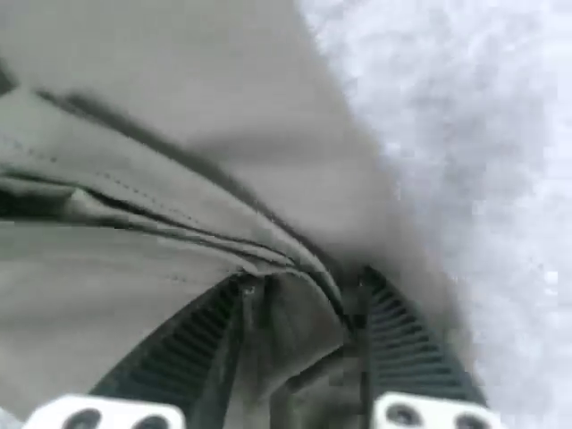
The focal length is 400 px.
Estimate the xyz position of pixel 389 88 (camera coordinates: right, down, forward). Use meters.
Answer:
(0.028, -0.038, 0.120)

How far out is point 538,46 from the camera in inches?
4.97

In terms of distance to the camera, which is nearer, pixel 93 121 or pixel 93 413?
pixel 93 413

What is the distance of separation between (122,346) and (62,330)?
0.018m

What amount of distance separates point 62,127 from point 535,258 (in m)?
0.165

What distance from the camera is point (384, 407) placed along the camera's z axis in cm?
7.4

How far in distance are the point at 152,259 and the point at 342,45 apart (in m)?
0.082

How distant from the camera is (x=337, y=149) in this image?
0.391 ft

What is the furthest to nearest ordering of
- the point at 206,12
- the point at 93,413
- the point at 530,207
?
the point at 530,207
the point at 206,12
the point at 93,413

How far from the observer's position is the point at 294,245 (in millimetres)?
124

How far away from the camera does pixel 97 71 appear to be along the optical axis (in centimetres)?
10.3

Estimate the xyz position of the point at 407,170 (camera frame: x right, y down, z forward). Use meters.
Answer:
(0.036, -0.014, 0.131)

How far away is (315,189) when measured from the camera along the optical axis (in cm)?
12.2

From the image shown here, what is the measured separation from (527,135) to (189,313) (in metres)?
0.122

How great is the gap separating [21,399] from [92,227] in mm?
59

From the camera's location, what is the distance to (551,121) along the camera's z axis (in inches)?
5.38

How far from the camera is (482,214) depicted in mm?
143

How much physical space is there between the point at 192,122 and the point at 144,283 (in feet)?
0.165

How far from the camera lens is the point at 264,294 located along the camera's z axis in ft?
0.417

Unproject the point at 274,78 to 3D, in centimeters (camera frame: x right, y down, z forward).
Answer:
(-0.5, -3.7, 10.9)

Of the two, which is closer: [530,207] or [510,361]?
[530,207]

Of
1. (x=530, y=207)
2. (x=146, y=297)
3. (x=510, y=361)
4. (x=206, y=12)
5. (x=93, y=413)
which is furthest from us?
(x=510, y=361)
